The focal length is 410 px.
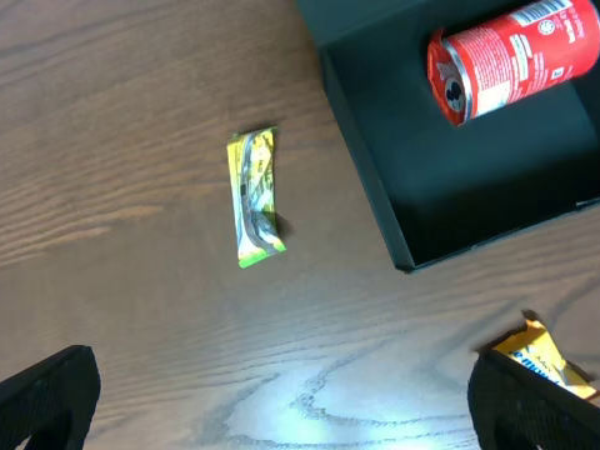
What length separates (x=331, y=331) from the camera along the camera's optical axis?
0.367 meters

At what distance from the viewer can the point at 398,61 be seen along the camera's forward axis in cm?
36.8

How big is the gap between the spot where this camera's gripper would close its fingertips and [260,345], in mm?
291

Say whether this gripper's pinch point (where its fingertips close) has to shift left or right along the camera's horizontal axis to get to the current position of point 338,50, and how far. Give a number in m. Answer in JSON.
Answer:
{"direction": "right", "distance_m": 0.035}

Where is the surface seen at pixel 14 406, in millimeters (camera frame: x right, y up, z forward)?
(-48, -31, 66)

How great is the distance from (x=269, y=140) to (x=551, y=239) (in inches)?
10.02

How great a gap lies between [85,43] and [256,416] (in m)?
0.418

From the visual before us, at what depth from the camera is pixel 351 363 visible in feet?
1.190

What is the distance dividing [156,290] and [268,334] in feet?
0.384

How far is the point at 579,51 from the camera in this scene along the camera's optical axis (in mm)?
299

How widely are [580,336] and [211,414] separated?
32.6cm

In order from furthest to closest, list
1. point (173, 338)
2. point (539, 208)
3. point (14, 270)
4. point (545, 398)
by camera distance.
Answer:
point (14, 270) > point (173, 338) > point (539, 208) > point (545, 398)

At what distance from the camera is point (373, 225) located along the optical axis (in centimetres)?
36.9

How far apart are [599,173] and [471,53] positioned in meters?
0.158

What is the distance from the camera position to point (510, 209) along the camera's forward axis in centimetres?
35.4

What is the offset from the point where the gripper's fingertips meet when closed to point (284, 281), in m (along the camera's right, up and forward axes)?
(-0.009, -0.019, 0.280)

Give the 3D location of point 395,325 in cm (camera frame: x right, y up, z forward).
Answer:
(8.3, -8.8, 36.1)

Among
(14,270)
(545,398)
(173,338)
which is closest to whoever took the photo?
(545,398)

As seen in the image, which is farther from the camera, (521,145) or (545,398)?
(521,145)

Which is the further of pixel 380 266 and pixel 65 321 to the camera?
pixel 65 321

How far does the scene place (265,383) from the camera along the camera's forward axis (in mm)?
371

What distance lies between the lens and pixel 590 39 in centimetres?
29.5

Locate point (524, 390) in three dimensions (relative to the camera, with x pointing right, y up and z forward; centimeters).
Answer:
(4.1, -3.1, 7.6)

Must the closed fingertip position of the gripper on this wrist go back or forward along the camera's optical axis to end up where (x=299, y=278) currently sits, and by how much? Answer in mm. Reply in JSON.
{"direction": "forward", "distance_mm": 279}

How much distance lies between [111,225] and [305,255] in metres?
0.198

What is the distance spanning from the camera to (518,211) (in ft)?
1.160

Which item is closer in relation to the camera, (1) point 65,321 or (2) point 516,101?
(2) point 516,101
